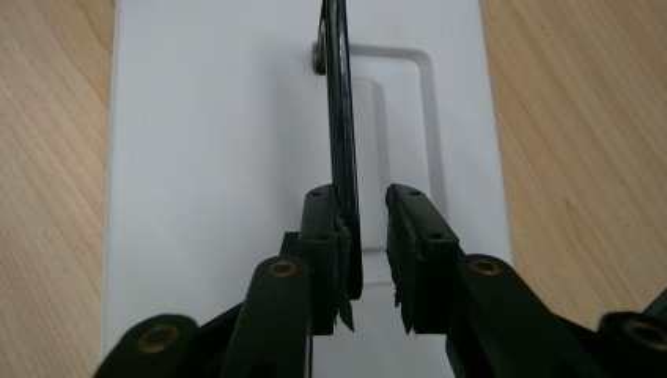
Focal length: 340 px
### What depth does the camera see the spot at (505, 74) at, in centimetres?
20.6 cm.

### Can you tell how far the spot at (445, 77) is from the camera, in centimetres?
Close to 16.9 cm.

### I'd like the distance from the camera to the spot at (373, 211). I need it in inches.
About 6.0 in.

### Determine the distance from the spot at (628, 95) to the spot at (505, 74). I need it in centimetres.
Straight line: 9.2 cm.

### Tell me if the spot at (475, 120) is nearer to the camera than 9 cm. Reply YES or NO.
NO

